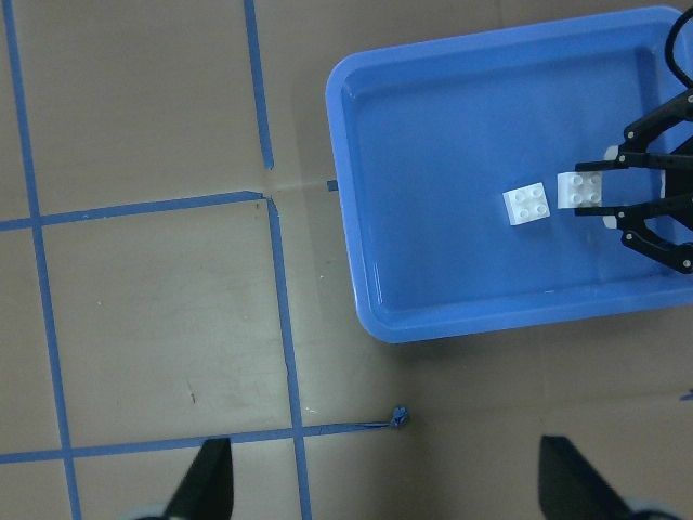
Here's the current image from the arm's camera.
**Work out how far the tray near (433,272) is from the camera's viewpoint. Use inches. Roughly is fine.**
It's about 19 in away.

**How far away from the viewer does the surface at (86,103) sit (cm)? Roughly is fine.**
Around 50 cm.

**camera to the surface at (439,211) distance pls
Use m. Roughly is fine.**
Its depth is about 0.49 m.

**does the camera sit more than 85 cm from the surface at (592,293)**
No

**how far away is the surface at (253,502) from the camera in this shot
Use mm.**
Estimated at 509 mm.

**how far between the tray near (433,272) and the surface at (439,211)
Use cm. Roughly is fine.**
Approximately 6 cm.

